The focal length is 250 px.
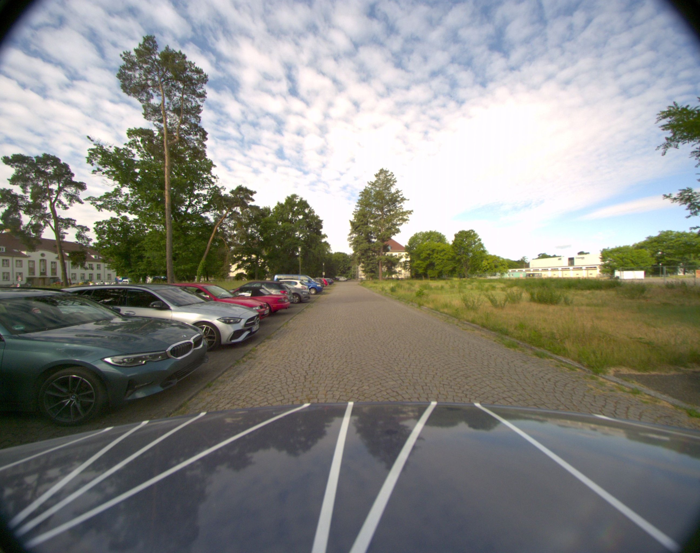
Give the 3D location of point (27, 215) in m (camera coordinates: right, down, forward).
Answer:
(-49.56, -9.79, 37.60)

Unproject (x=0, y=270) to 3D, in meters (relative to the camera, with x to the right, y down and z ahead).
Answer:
(-97.84, -2.29, 68.50)

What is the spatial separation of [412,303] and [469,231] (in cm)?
4627

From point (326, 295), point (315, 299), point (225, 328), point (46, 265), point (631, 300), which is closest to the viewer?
point (225, 328)

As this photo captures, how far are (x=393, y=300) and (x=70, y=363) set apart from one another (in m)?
15.9

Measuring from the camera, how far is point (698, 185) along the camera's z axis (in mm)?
7056

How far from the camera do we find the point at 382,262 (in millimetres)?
63175

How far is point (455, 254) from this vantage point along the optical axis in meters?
52.5

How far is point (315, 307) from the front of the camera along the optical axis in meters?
14.1

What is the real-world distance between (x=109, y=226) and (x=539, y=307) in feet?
272

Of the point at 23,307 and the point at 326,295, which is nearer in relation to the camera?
the point at 23,307

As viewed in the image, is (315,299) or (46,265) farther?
(46,265)

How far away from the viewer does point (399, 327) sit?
790cm

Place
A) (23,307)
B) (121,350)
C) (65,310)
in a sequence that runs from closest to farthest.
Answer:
(121,350)
(23,307)
(65,310)

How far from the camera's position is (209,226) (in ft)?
172

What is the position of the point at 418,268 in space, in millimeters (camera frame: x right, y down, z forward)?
(18884, -3122, 69435)

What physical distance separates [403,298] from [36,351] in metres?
16.0

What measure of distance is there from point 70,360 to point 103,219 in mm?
77913

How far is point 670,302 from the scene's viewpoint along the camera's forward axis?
1078cm

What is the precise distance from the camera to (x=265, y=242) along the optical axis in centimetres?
6041

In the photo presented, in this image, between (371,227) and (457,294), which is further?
(371,227)

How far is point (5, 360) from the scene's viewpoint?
259cm

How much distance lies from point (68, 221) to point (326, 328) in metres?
57.5
